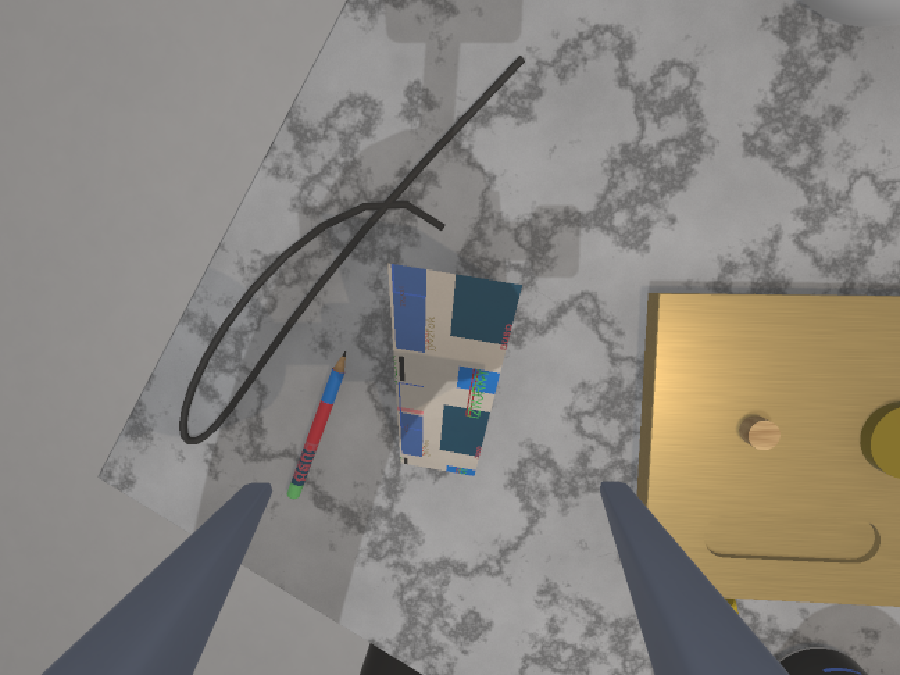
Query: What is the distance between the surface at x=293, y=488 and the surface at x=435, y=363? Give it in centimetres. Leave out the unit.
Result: 15.5
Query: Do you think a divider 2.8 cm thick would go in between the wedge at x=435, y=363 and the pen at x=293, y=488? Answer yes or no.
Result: Yes
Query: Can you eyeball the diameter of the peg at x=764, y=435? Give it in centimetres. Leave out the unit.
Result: 1.7
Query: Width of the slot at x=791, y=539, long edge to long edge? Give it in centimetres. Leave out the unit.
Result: 2.7
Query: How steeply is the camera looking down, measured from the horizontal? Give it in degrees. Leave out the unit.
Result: 82
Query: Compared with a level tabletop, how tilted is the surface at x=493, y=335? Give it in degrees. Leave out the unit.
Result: 42
